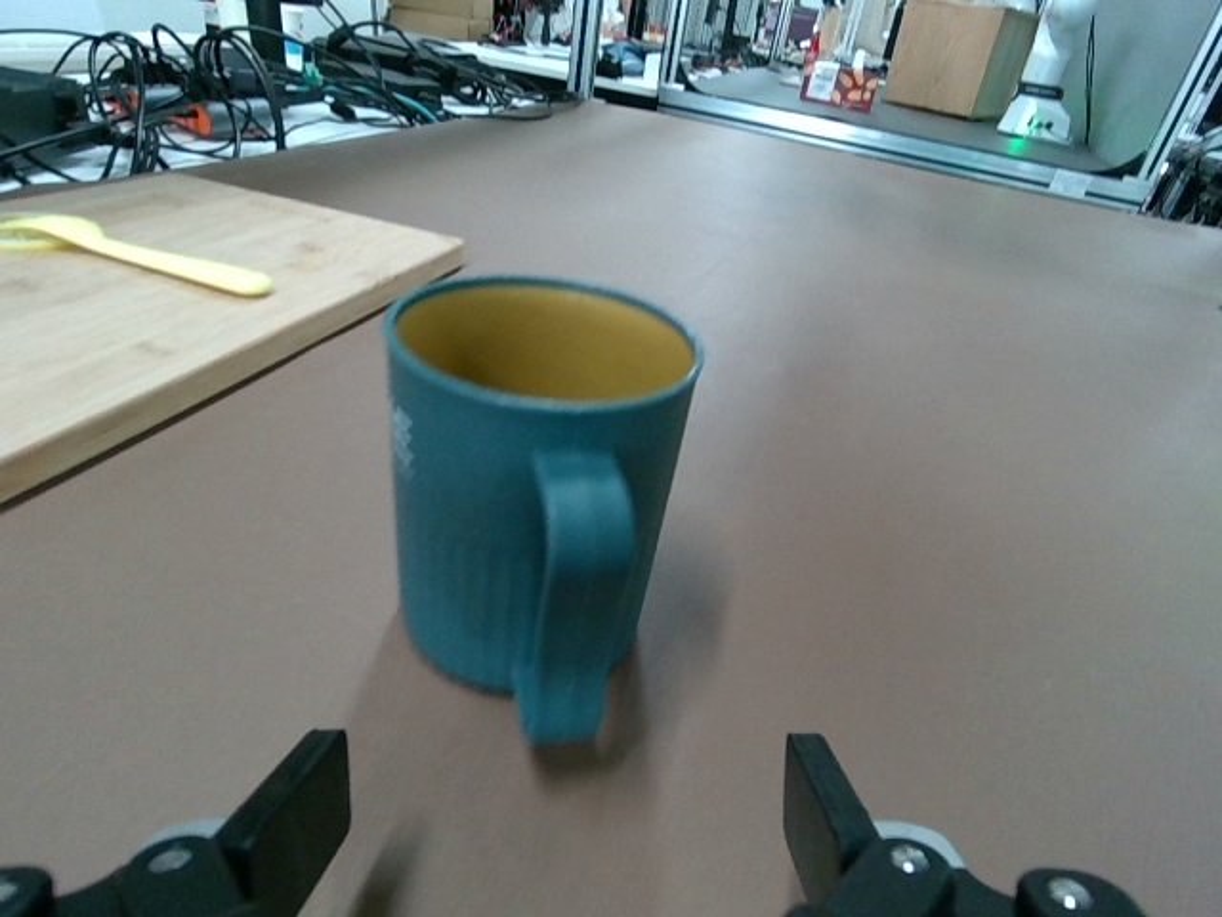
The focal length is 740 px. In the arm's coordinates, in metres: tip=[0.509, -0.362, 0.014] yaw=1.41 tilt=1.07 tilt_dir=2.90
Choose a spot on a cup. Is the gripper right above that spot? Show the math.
Cup: pixel (545, 478)
Where the gripper would land: (560, 814)
Gap right in the picture ≈ -0.011 m
Gap up in the picture ≈ 0.025 m
Picture right, in the arm's axes = (cos(yaw), sin(yaw)) = (cos(1.41), sin(1.41)) = (0.160, 0.987)
Picture up, in the arm's axes = (-sin(yaw), cos(yaw)) = (-0.987, 0.160)
Move = gap right × picture right + gap up × picture up = -0.011 × (0.160, 0.987) + 0.025 × (-0.987, 0.160) = (-0.026, -0.007) m
New position = tip + move = (0.509, -0.362) + (-0.026, -0.007) = (0.483, -0.369) m
Length of the move = √((-0.026)² + (-0.007)²) = 0.027 m
Lined up (within 0.02 m)? 0.027 ≥ 0.02, so no
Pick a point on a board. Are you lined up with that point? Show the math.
Board: pixel (153, 323)
Where the gripper would land: (560, 814)
Gap right in the picture ≈ -0.198 m
Gap up in the picture ≈ 0.212 m
Picture right, in the arm's axes = (cos(yaw), sin(yaw)) = (cos(1.41), sin(1.41)) = (0.160, 0.987)
Picture up, in the arm's axes = (-sin(yaw), cos(yaw)) = (-0.987, 0.160)
Move = gap right × picture right + gap up × picture up = -0.198 × (0.160, 0.987) + 0.212 × (-0.987, 0.160) = (-0.241, -0.162) m
New position = tip + move = (0.509, -0.362) + (-0.241, -0.162) = (0.268, -0.524) m
Length of the move = √((-0.241)² + (-0.162)²) = 0.290 m
Lined up (within 0.02 m)? 0.290 ≥ 0.02, so no
